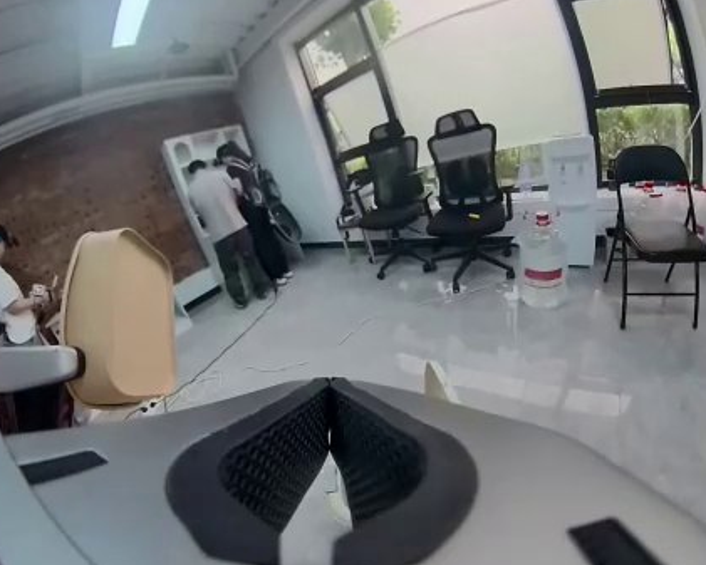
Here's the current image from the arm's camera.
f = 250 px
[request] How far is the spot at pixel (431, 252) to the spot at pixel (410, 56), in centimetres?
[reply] about 176 centimetres
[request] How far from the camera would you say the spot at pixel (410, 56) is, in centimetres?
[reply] about 170 centimetres
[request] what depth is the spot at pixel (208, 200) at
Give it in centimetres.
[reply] about 181 centimetres
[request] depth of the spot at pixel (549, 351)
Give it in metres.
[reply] about 0.98 metres
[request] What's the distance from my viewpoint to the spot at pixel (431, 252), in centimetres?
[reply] about 216 centimetres
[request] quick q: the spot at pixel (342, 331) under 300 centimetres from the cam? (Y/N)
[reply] Y
